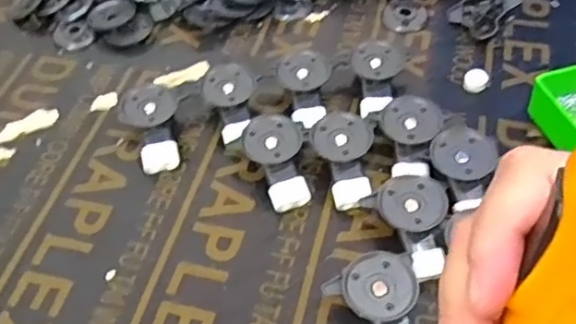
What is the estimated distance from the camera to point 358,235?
1.334ft

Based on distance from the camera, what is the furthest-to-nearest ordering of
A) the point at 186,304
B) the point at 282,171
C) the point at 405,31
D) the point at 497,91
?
the point at 405,31
the point at 497,91
the point at 282,171
the point at 186,304

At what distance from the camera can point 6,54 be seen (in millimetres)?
552

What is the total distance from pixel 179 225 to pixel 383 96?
0.18 m

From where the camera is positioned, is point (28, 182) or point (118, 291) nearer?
point (118, 291)

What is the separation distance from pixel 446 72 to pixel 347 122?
0.12m

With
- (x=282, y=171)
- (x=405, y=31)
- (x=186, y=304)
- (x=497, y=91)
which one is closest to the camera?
(x=186, y=304)

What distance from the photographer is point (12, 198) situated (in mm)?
446

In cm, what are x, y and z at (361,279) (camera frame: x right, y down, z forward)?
(4.3, 6.9, 35.6)

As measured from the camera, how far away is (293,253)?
40.0 centimetres

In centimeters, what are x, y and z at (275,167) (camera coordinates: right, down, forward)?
(-0.9, 0.4, 43.2)

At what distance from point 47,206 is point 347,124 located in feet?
0.74

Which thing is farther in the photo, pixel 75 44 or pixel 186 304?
pixel 75 44

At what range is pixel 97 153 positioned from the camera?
0.47m

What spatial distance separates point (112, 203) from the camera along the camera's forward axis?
1.433 feet

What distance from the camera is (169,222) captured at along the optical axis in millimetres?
424

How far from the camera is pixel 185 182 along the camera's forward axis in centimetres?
44.5

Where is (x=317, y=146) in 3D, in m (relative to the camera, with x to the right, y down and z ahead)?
(0.020, -0.011, 0.424)

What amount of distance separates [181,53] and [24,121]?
0.14 m

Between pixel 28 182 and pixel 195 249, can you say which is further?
pixel 28 182

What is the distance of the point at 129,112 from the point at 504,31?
322 millimetres

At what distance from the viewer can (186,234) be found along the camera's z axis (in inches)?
16.39

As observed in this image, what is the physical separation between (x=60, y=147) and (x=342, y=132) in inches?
8.66
